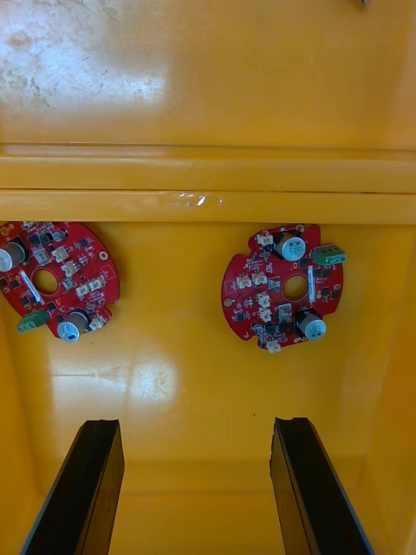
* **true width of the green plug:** 22 millimeters
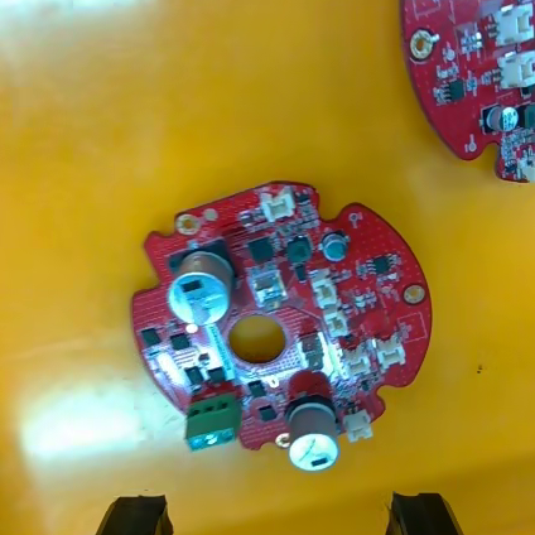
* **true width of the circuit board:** 92 millimeters
